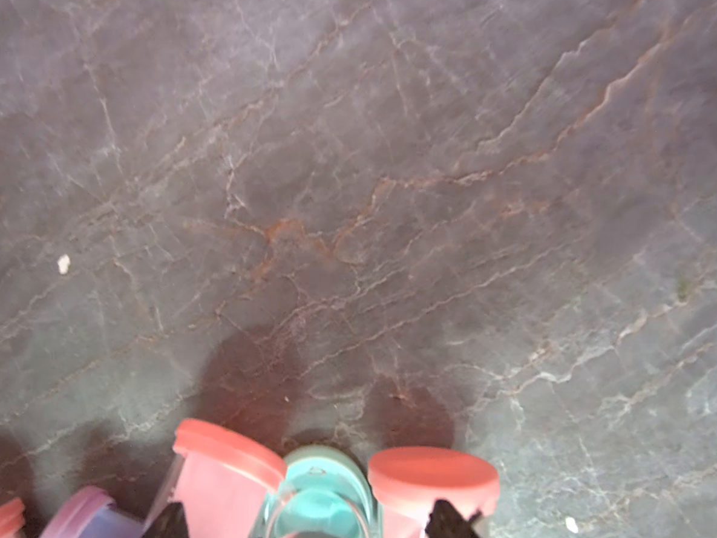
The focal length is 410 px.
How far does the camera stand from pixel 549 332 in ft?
0.581

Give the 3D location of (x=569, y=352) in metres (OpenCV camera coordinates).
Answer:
(0.084, 0.032, 0.177)

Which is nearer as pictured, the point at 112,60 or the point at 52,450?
the point at 52,450

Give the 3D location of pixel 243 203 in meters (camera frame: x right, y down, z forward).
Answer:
(-0.051, -0.026, 0.173)

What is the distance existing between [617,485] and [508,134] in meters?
0.139

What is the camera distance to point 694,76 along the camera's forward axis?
0.637 feet

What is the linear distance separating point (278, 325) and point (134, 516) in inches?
3.52

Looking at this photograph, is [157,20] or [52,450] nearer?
[52,450]

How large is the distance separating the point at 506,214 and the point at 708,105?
0.091 m

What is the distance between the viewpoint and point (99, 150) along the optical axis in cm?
17.1

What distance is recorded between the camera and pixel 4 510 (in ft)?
0.431

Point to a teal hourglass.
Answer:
(319,496)

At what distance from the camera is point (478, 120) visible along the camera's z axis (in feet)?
0.608

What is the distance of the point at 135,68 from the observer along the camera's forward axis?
0.176 metres

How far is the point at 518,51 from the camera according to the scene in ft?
0.624

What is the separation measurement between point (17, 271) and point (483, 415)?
20.9 centimetres

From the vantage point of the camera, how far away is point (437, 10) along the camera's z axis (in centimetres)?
19.0
